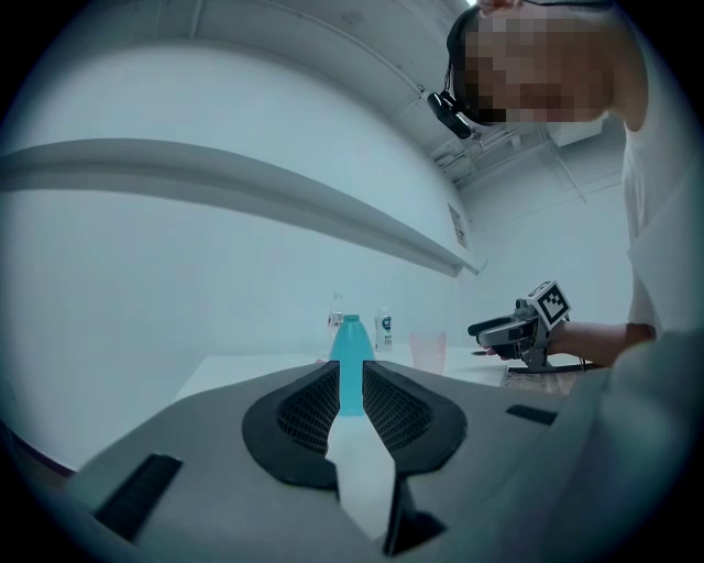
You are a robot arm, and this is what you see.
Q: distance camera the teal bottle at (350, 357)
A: 22.0 centimetres
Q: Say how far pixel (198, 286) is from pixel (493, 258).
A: 310.2 centimetres
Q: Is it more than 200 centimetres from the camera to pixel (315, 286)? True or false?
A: false
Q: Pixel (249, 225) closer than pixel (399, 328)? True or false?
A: true
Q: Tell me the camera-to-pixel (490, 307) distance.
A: 196.6 centimetres
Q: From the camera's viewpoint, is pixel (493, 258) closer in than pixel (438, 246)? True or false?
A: false
